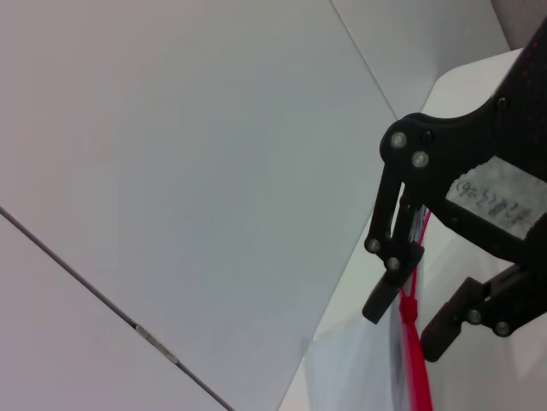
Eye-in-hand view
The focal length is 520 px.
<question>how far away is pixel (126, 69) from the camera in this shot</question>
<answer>376 mm</answer>
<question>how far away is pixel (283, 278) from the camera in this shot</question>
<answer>468 mm</answer>
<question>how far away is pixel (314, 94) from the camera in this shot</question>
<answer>525 mm</answer>
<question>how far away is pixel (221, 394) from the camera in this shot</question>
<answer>410 mm</answer>
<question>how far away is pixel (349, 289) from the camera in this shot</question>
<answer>501 mm</answer>
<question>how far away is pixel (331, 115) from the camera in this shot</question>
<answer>541 mm</answer>
